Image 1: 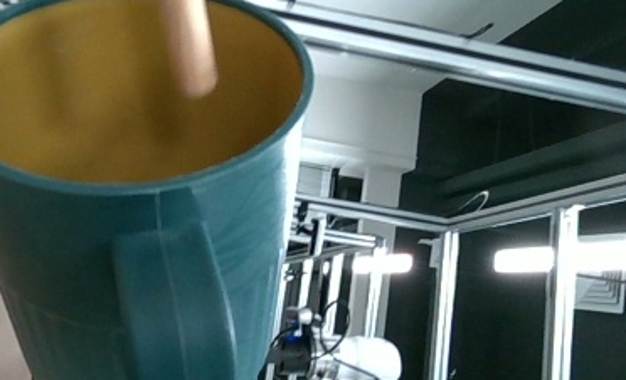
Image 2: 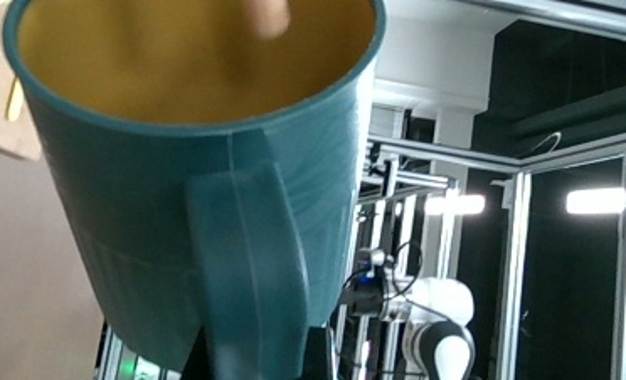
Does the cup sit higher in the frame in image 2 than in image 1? yes
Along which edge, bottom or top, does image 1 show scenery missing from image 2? top
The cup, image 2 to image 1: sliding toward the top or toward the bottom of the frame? toward the bottom
